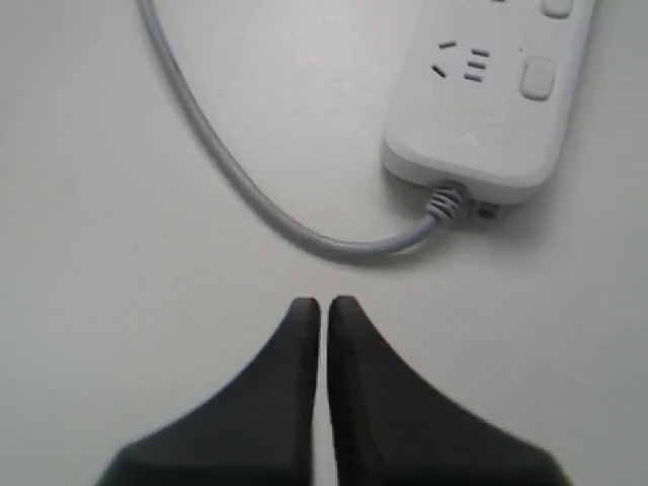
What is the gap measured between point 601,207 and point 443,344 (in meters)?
0.093

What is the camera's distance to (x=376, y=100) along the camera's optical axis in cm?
24.4

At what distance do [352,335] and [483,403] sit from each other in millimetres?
131

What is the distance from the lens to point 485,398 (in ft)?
0.662

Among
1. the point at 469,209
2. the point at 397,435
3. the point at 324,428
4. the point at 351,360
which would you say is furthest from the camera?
the point at 469,209

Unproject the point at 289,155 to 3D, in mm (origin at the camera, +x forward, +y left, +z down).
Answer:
(239, 16, -31)

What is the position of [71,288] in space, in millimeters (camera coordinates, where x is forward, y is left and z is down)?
(226, 113, 30)

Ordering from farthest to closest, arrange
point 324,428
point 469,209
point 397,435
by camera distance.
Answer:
point 469,209, point 324,428, point 397,435

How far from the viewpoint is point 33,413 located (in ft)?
0.693

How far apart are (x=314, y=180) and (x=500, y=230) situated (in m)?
0.087

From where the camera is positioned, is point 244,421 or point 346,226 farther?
point 346,226

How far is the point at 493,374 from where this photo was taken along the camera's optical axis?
8.04 inches

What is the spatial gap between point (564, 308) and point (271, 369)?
0.168 m

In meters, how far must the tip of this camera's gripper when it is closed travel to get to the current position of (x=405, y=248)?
0.100

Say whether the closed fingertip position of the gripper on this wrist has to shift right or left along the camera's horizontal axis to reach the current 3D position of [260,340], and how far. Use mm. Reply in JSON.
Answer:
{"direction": "left", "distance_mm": 28}

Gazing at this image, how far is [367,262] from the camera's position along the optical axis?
221mm

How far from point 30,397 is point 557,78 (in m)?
0.260

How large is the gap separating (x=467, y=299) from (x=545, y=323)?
32mm

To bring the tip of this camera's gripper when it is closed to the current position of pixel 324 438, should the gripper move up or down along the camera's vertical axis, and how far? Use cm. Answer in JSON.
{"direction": "down", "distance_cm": 5.6}

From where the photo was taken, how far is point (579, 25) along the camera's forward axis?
0.219 m

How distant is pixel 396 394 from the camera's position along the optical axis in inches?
2.96

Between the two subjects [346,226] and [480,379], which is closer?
[480,379]

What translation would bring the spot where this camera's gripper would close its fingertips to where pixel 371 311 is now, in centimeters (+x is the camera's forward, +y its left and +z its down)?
(9.5, -1.9, 0.7)

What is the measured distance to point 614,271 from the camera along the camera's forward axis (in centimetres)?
21.3

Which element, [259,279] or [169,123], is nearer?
[259,279]

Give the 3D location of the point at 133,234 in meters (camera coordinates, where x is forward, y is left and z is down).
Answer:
(0.232, 0.088, 0.006)

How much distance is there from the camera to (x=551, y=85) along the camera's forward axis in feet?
0.687
